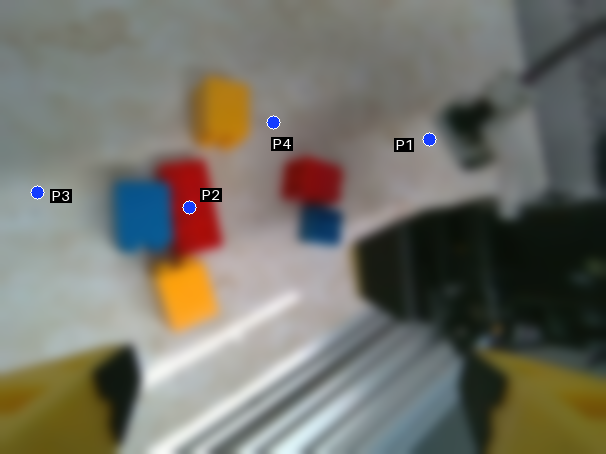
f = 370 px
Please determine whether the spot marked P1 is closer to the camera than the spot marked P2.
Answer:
No.
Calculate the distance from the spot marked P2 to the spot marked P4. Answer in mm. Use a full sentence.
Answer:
A straight line from the spot marked P2 to the spot marked P4 would be 111 millimeters long.
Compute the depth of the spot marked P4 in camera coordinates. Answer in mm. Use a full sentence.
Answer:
The distance between the lens and the spot marked P4 is 316 millimeters.
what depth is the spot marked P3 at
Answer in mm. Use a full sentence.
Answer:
The spot marked P3 appears at a camera distance of 223 millimeters.
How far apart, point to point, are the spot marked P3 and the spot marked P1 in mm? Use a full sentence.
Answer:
The real-world distance between the spot marked P3 and the spot marked P1 is approximately 385 millimeters.
